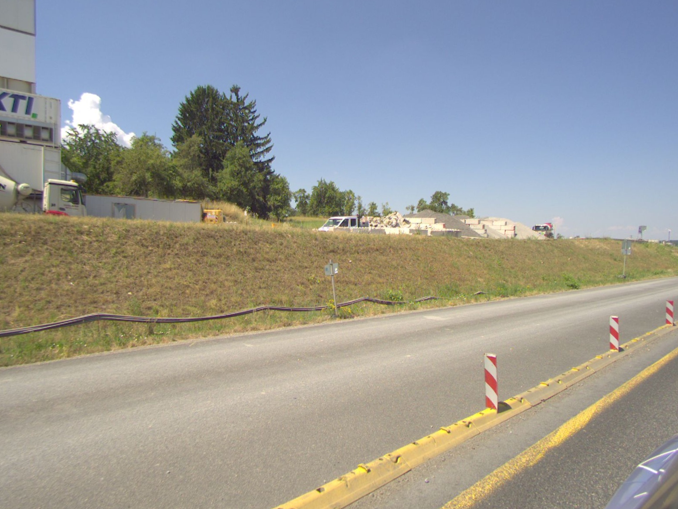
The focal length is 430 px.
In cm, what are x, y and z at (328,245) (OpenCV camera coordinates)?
(-46, -35, 1761)

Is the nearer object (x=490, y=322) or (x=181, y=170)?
(x=490, y=322)

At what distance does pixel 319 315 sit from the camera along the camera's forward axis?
10.8 metres

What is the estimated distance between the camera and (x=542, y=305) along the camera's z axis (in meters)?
13.5

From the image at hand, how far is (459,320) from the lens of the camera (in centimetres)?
1018

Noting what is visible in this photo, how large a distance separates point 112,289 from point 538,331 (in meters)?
9.58

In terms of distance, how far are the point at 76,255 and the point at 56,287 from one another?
130 cm

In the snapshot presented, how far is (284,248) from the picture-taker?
52.2 feet

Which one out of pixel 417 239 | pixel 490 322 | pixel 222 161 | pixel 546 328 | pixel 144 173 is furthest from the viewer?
pixel 222 161

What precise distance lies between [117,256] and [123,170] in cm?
3819

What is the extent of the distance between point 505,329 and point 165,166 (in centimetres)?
4499

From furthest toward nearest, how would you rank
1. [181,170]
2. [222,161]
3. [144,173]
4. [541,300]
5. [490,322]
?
1. [222,161]
2. [181,170]
3. [144,173]
4. [541,300]
5. [490,322]

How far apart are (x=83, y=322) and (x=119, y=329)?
181 cm

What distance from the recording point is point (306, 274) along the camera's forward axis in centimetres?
1510

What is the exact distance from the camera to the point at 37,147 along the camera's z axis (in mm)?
25080

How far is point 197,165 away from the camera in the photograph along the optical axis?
203 feet

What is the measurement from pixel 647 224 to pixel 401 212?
43.6 metres

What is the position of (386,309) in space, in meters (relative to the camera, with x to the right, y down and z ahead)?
(1.27, 1.45, 12.03)

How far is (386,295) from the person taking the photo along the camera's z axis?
15834mm

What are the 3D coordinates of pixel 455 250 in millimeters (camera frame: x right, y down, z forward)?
(6310, -202, 24196)

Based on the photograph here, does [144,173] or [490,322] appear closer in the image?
[490,322]

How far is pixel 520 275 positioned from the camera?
25.6 m

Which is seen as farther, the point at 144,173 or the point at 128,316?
the point at 144,173
